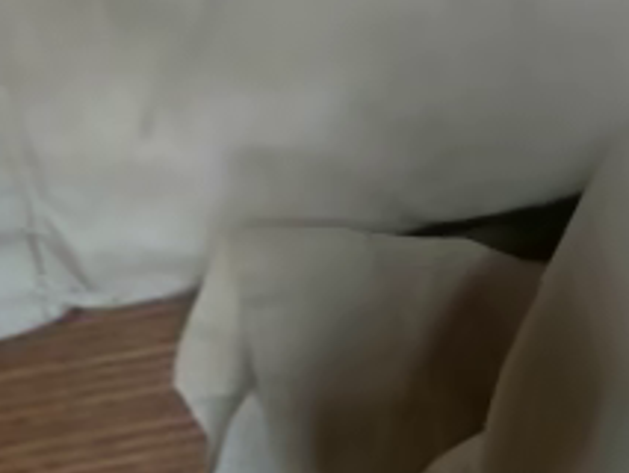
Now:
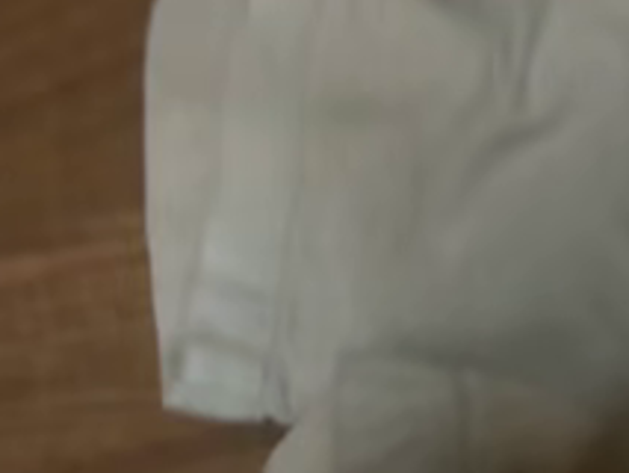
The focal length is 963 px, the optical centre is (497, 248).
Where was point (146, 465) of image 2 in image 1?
out of view
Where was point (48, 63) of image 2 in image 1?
out of view
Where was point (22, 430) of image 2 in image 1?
out of view
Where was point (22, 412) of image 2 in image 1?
out of view
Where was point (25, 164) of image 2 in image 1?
out of view
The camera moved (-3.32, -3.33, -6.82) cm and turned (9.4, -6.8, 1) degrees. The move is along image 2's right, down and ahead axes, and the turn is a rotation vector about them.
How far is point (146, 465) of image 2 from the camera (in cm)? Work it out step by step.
Match in image 1: out of view, so can't triangulate
Depth ≈ 29.6 cm
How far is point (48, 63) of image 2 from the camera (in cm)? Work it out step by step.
Match in image 1: out of view, so can't triangulate
Depth ≈ 30.8 cm
